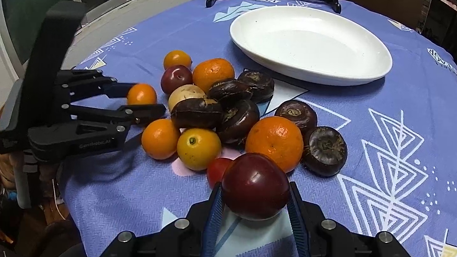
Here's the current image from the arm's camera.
Input: Going from the top of the image toward the bottom, which do you get to later: the small oval orange fruit located at (275, 138) or the dark red round fruit located at (254, 184)?
[A] the dark red round fruit
[B] the small oval orange fruit
Output: A
Input: A vertical line starts at the photo's centre and slides sideways. To reach a side edge without ever crossing the white plate located at (308, 44), which way should it slide, left or right?
[A] left
[B] right
Output: A
